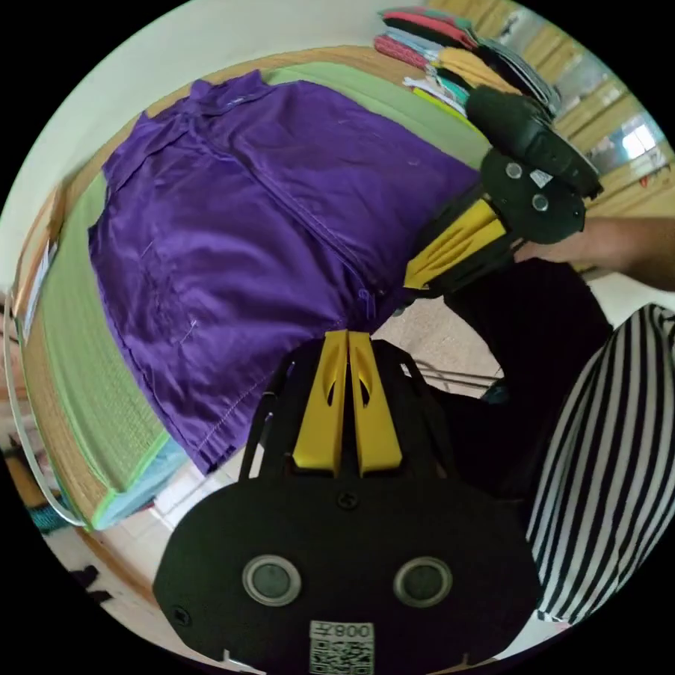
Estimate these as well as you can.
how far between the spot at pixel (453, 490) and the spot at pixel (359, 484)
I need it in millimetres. Somewhere around 28 millimetres.
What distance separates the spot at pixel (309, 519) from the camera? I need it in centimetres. Estimated at 4.2 centimetres.
